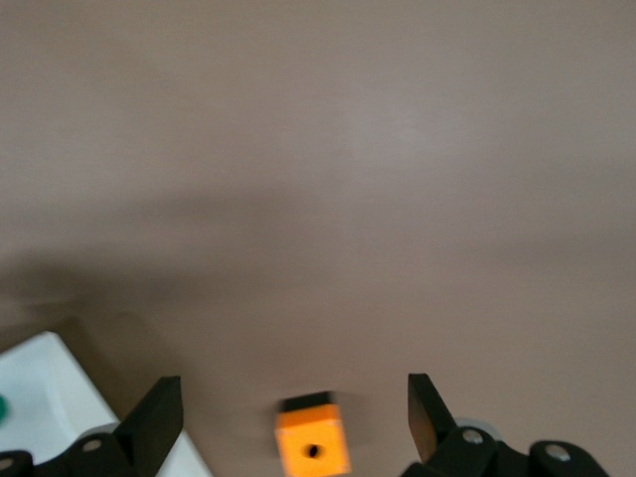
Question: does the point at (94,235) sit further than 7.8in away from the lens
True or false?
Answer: true

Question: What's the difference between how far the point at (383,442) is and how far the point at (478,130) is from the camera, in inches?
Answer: approximately 3.2in

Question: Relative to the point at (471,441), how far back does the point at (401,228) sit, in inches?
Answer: approximately 15.3in

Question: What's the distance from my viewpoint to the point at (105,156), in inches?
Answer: approximately 17.7in

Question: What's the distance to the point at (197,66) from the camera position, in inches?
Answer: approximately 17.2in

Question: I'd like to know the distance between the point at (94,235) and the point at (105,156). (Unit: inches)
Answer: approximately 3.8in

